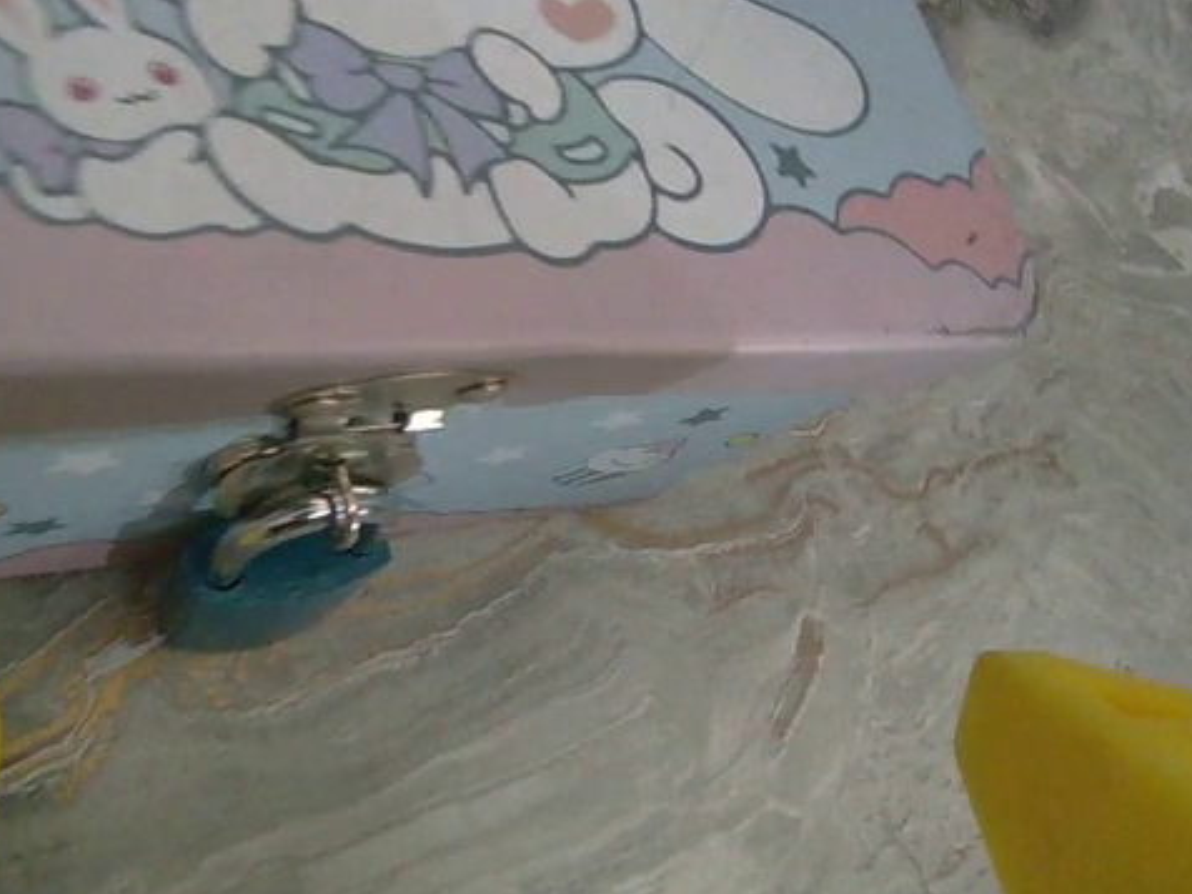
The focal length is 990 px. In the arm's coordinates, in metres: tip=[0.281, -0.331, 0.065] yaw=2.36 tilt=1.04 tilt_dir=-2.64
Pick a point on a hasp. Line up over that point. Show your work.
Hasp: pixel (374, 409)
Going straight down, the gripper lands at: (313, 767)
Error right in the picture ≈ -0.017 m (as if seen from straight overhead; perspective puts the point's pixel right of the landing spot)
Error up in the picture ≈ 0.023 m
Picture right, in the arm's axes = (cos(yaw), sin(yaw)) = (cos(2.36), sin(2.36)) = (-0.710, 0.704)
Picture up, in the arm's axes = (-sin(yaw), cos(yaw)) = (-0.704, -0.710)
Move = error right · picture right + error up · picture up = -0.017 · (-0.710, 0.704) + 0.023 · (-0.704, -0.710) = (-0.004, -0.028) m
New position = tip + move = (0.281, -0.331) + (-0.004, -0.028) = (0.277, -0.359) m
Distance to move = √((-0.004)² + (-0.028)²) = 0.028 m
Lined up already (within 0.02 m)? 0.028 ≥ 0.02, so no
